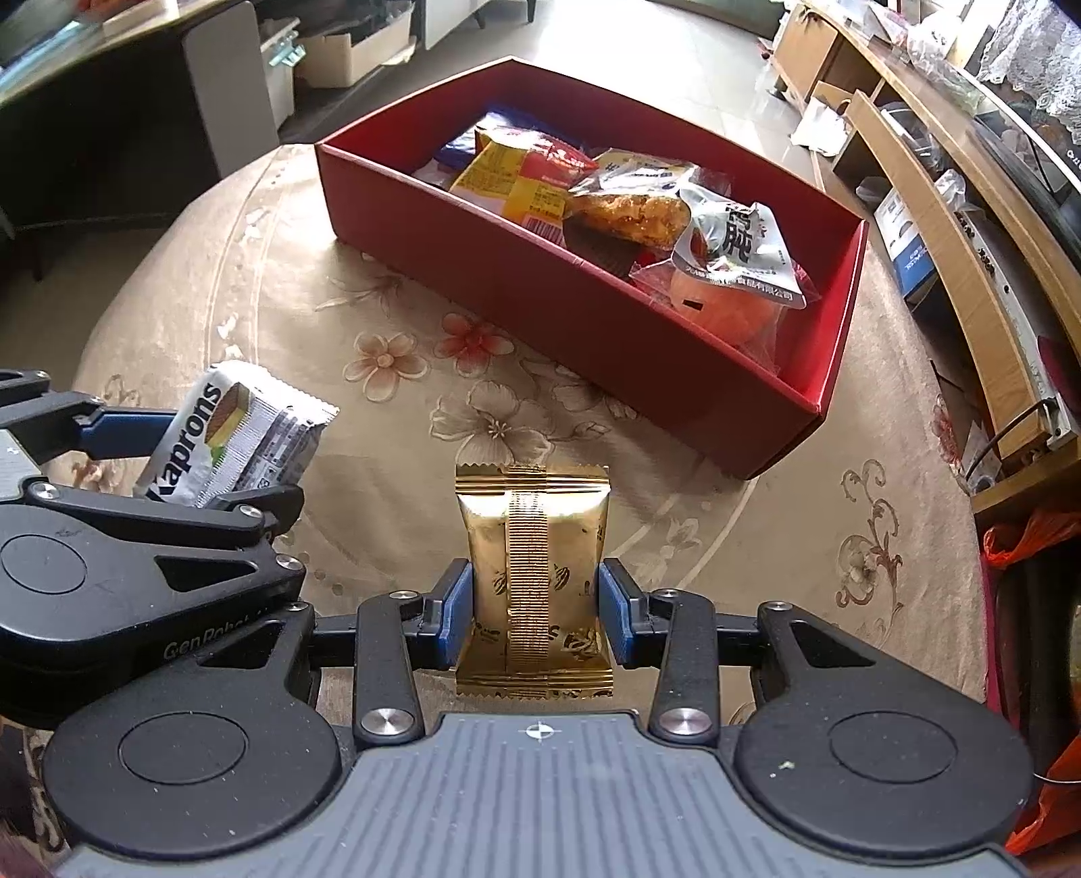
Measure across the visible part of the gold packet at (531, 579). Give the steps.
Actual span ~ 6.8 cm
Opposite edges: (530, 466), (533, 698)
Span in pixels = sqrt((533 - 530)**2 + (698 - 466)**2) = 232 px
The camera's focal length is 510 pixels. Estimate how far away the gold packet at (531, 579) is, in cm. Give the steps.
Distance = focal length * actual span / span in pixels = 510 * 6.8 / 232 = 14.9 cm
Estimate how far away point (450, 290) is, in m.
0.25
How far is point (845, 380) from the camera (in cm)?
27.0
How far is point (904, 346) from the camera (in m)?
0.29
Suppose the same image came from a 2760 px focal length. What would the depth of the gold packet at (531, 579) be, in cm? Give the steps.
Distance = focal length * actual span / span in pixels = 2760 * 6.8 / 232 = 80.9 cm
